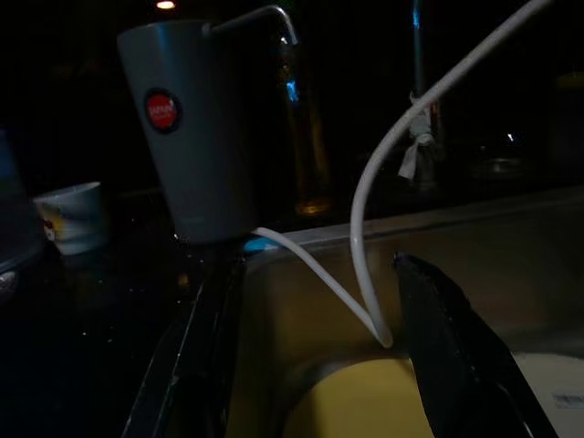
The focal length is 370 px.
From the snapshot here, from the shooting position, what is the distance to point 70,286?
393mm

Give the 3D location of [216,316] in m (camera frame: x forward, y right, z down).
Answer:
(0.076, -0.016, 0.022)

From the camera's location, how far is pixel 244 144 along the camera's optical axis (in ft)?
1.441

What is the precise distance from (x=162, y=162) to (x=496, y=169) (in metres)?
0.426

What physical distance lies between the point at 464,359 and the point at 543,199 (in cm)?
46.1

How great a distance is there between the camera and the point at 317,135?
46.5 centimetres

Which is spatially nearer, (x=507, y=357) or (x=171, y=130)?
(x=507, y=357)

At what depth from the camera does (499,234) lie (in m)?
0.441

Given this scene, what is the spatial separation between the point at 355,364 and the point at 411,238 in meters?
0.179

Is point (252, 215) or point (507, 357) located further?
point (252, 215)

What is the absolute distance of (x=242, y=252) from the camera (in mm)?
458

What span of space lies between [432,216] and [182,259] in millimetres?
304

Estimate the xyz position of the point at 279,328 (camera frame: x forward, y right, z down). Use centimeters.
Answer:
(44.0, -1.7, 14.1)

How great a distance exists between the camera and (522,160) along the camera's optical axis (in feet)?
1.639

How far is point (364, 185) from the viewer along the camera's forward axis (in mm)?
339

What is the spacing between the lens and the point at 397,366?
18.05 inches

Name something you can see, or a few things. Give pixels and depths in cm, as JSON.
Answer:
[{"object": "small white cup", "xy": [67, 214], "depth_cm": 46.9}, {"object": "red round label", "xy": [162, 110], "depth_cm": 39.6}]
